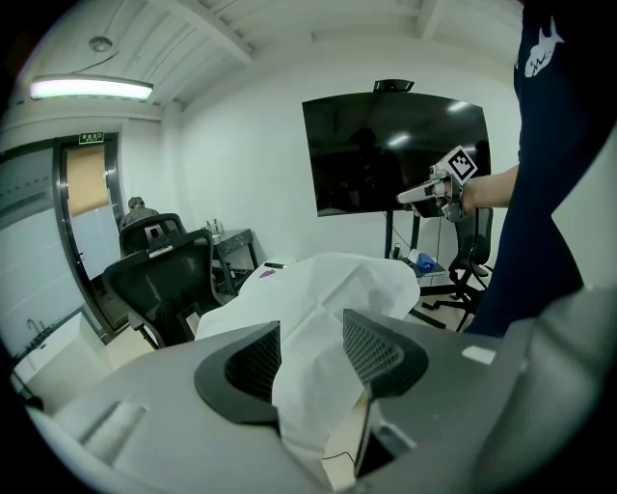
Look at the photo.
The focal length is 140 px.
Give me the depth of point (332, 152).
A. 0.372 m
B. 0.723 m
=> B.
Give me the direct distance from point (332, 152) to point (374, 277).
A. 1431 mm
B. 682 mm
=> B.
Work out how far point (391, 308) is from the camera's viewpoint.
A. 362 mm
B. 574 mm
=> A.
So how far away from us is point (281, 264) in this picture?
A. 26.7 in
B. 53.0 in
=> B.
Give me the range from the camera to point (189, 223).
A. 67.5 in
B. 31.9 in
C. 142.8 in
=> A.
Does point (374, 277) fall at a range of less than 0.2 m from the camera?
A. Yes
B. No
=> B.
